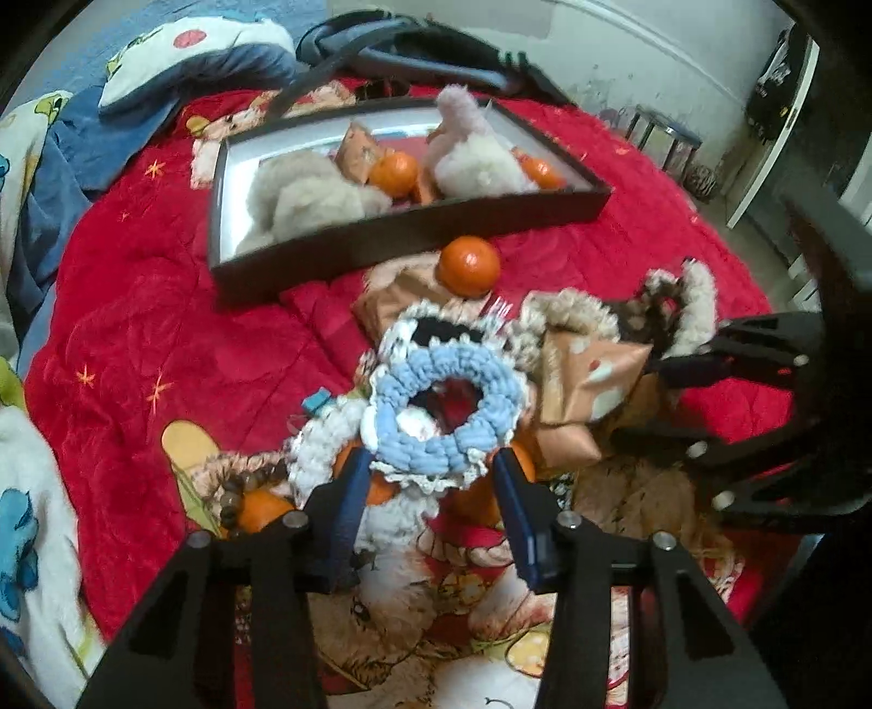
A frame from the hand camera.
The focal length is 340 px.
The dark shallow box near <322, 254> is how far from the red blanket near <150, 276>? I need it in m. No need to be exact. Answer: 0.14 m.
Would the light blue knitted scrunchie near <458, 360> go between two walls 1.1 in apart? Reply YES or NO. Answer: NO.
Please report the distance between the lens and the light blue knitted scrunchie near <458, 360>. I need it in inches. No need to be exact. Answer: 5 in.
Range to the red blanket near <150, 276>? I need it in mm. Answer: 170 mm.
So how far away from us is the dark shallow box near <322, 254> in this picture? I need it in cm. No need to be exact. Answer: 17 cm.
